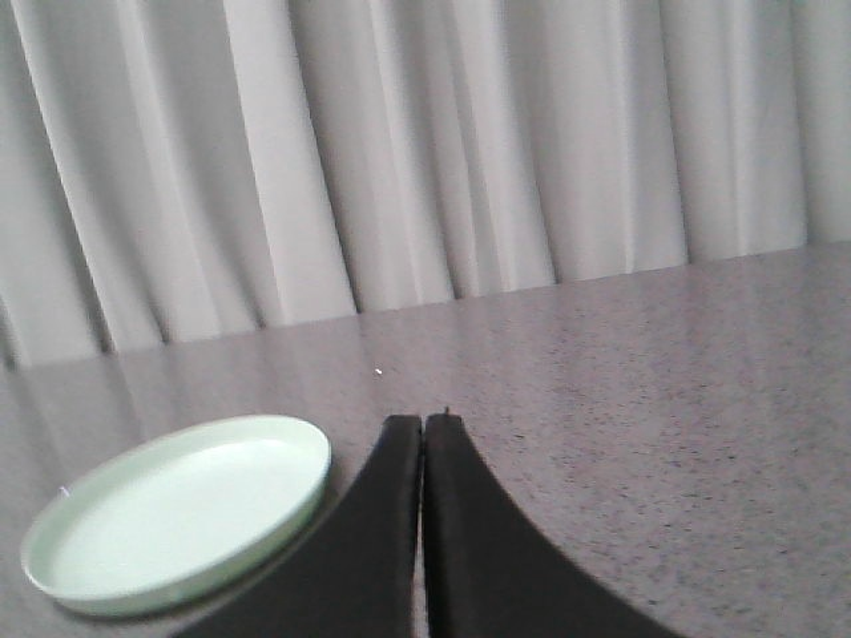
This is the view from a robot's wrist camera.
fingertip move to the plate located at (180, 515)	Left by 15 cm, down by 20 cm and forward by 23 cm.
